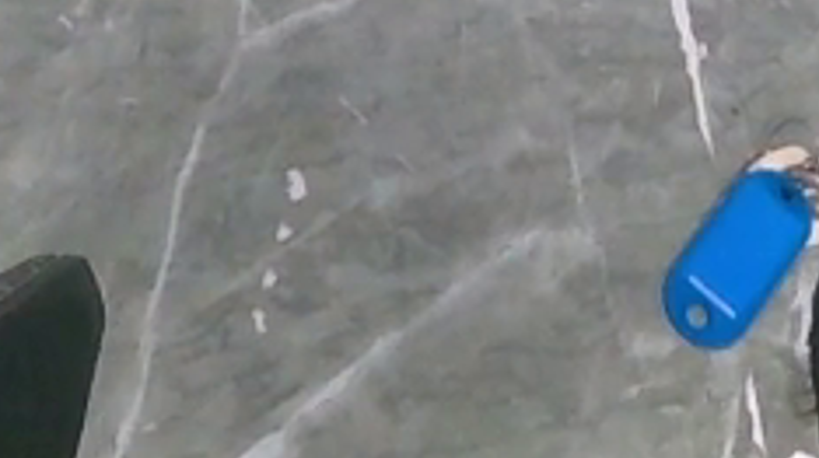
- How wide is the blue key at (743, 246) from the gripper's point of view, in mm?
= 23
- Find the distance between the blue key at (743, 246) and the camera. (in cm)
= 31.9
